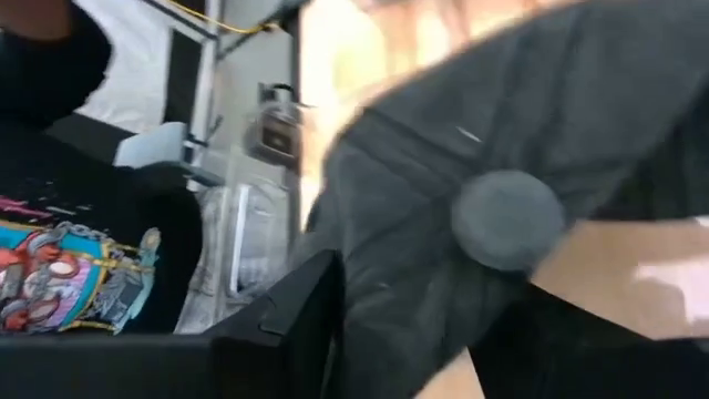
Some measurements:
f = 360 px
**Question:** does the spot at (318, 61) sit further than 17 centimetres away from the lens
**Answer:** Yes.

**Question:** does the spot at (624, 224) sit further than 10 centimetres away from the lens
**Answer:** Yes.

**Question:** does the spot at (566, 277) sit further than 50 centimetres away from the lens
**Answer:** No.

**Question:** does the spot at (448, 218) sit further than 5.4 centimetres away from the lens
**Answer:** Yes.

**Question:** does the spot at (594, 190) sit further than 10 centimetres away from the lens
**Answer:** No.

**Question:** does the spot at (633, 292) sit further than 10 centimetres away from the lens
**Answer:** Yes.

